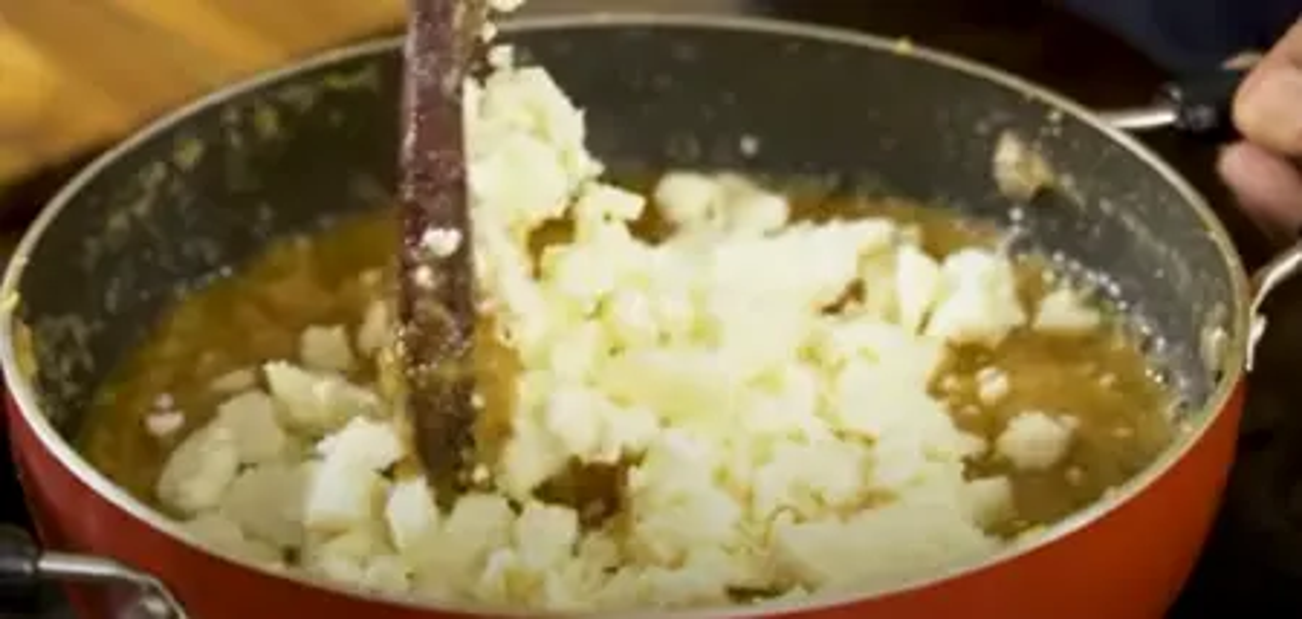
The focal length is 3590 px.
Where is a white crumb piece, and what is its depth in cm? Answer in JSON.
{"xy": [316, 397], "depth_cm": 74.4}
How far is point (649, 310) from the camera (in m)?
0.761
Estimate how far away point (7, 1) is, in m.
0.922
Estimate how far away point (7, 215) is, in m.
0.829
